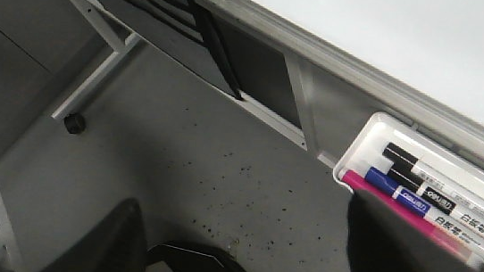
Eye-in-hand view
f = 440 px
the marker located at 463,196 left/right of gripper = right
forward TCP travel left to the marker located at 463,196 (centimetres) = 24.8
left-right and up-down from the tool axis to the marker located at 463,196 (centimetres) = 20.4 to the right, 14.6 down
